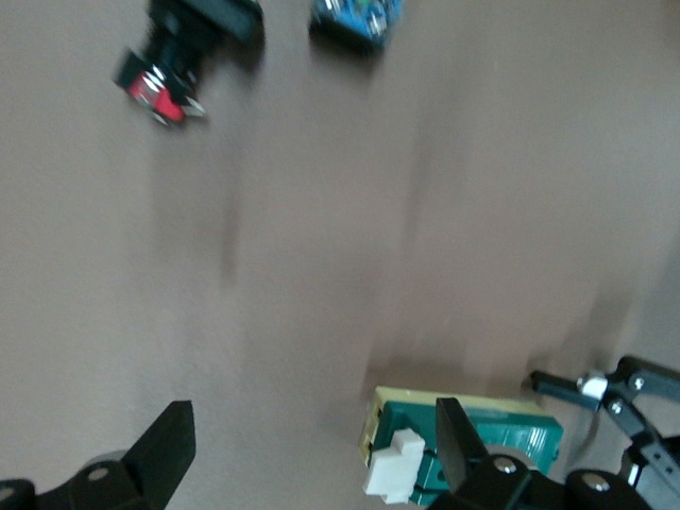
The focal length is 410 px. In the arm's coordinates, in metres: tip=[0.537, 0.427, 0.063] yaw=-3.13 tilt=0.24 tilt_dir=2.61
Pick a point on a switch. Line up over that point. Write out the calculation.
Switch: at (396, 468)
Spot straight below the gripper: (295, 335)
Error right in the picture ≈ 0.043 m
Error up in the picture ≈ -0.057 m
Picture right, in the arm's axes = (cos(yaw), sin(yaw)) = (cos(-3.13), sin(-3.13)) = (-1.000, -0.012)
Picture up, in the arm's axes = (-sin(yaw), cos(yaw)) = (0.012, -1.000)
Move = error right × picture right + error up × picture up = 0.043 × (-1.000, -0.012) + (-0.057) × (0.012, -1.000) = (-0.044, 0.056) m
Goal = tip + move = (0.537, 0.427) + (-0.044, 0.056) = (0.493, 0.483) m
Distance to move = √((-0.044)² + 0.056²) = 0.071 m
Lined up to begin with (within 0.02 m)? 0.071 ≥ 0.02, so no
